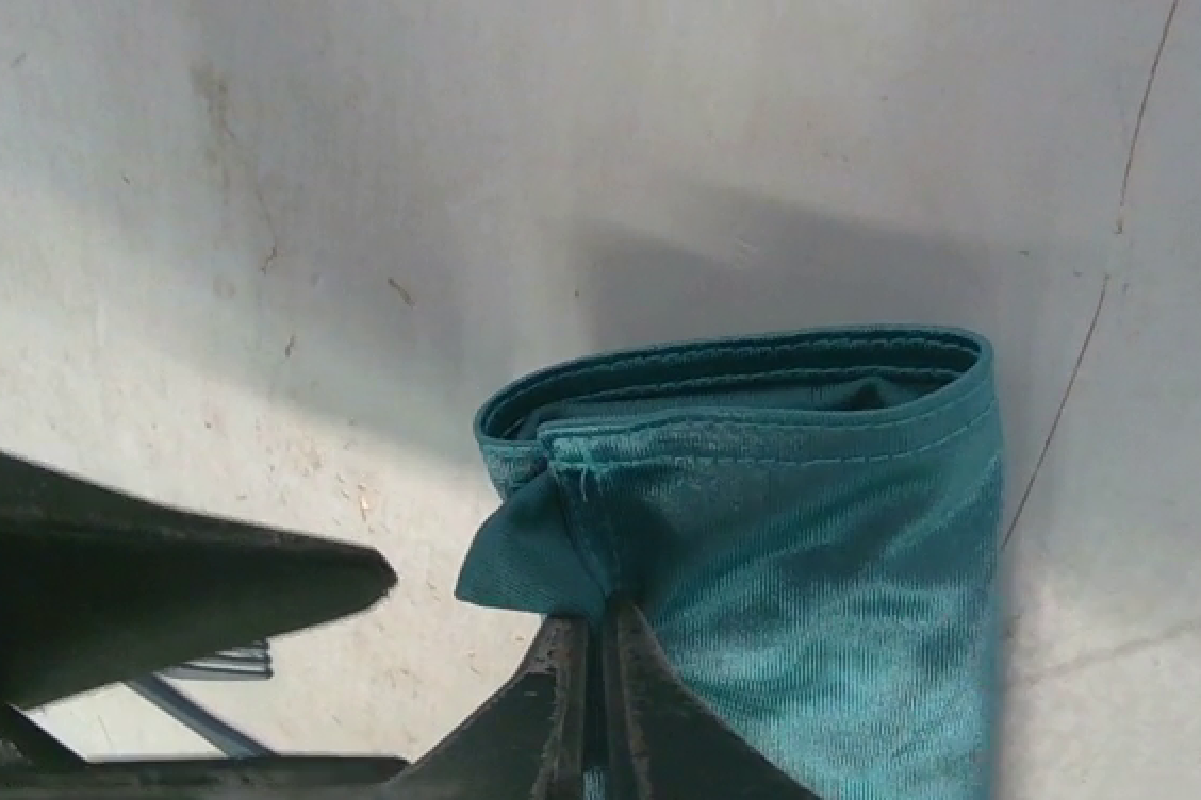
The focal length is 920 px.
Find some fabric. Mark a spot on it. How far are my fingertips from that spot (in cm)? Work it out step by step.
Where the fingertips would meet: pixel (596, 615), depth ≈ 14.9 cm
Fabric: pixel (746, 479), depth ≈ 13.2 cm
Ahead = object depth - fingertip depth = 13.2 - 14.9 = -1.7 cm
Right of the fingertips ≈ 2.2 cm
Down from the fingertips ≈ -2.1 cm
Distance = sqrt(ahead^2 + right^2 + down^2) = sqrt((-1.7)^2 + 2.2^2 + (-2.1)^2) = 3.5 cm
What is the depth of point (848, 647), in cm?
14.4
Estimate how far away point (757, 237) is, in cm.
14.2
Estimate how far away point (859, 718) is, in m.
0.150
